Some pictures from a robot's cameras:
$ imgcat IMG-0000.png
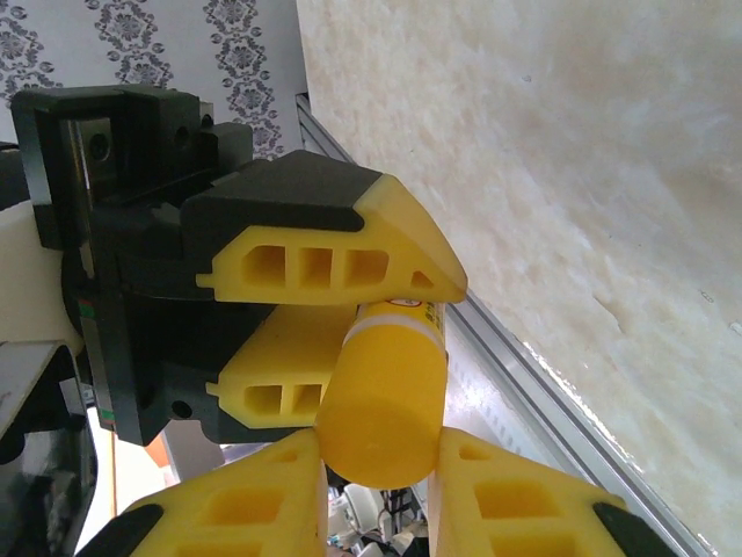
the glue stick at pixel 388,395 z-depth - 8.3 cm
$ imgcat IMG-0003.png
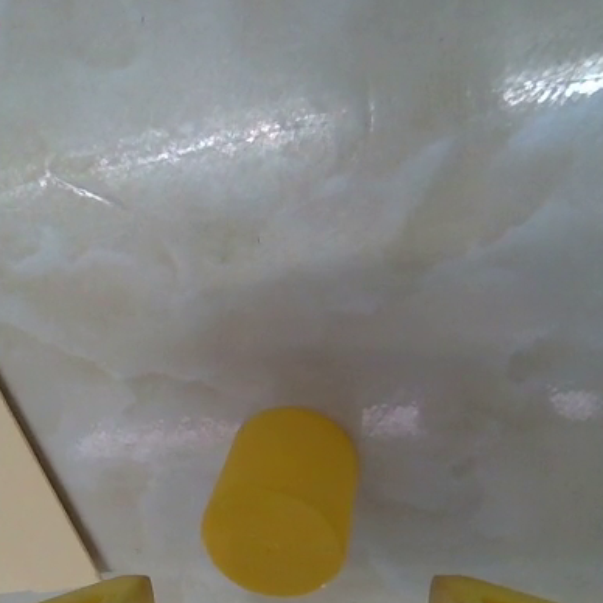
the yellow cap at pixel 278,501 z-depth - 9.8 cm
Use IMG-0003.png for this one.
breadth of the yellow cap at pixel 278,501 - 2.3 cm
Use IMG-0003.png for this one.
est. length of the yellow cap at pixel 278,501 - 3.4 cm
